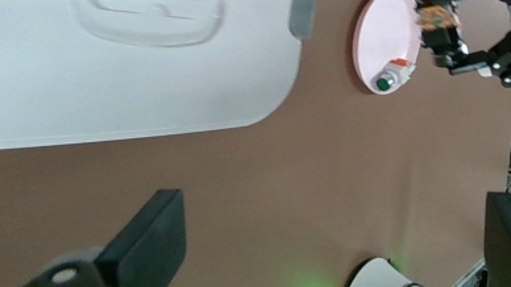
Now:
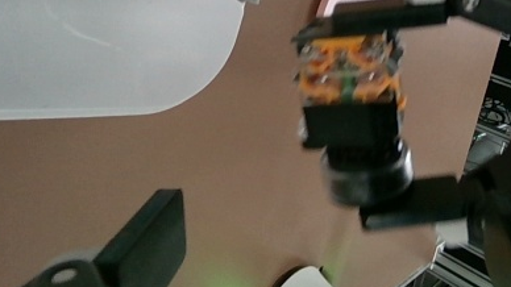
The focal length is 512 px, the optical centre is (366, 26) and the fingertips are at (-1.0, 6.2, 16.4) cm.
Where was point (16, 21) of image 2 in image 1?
[166, 71]
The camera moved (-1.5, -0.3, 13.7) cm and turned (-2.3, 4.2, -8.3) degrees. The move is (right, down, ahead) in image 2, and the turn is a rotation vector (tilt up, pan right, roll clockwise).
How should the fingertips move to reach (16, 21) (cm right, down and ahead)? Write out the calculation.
In image 1: (166, 71)
Lens distortion: small
Without the rotation = (166, 71) rotated by (2.3, -4.2, 8.3) degrees = (119, 19)
Shift in x = 119 - 16 = 103 px
Pixels from centre = 119 - 366 = -247 px
Depth = (focal length · move right - pixels from centre · move ahead) / shift = (512 · (-1.5) - (-247) · 13.7) / 103 = (-768 - (-3383.9)) / 103 = 2615.9 / 103 = 25.4 cm
Right of the camera ≈ -17.6 cm
Down from the camera ≈ -0.3 cm
From the fingertips = (right, down, depth) - fingertips = (-17.6, -0.3, 25.4) - (-1.0, 6.2, 16.4) = (-16.6, -6.5, 9.0) cm
If I closed now, would that point be between the fingertips? no
